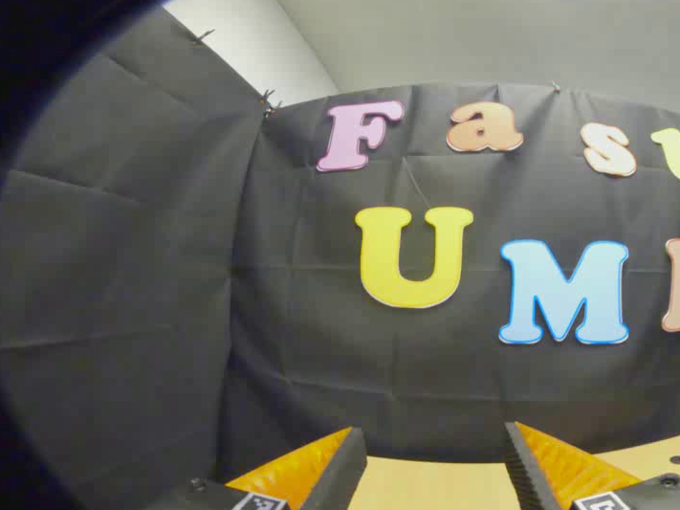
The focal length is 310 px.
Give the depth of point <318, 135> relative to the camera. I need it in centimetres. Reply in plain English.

The camera is 124.9 cm from point <318, 135>.

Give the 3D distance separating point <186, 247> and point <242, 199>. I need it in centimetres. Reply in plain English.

~37.1 cm

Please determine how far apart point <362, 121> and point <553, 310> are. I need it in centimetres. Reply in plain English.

About 109.3 cm, straight-line.

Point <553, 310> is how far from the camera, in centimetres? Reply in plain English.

Point <553, 310> sits about 70.3 cm away.

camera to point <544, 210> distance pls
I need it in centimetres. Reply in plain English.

Around 80.5 cm.

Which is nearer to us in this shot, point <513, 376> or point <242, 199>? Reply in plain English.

Point <513, 376> is in front.

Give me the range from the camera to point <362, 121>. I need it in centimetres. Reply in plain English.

It's 119.5 cm away.

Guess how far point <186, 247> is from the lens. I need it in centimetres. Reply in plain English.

97.8 cm from the camera.

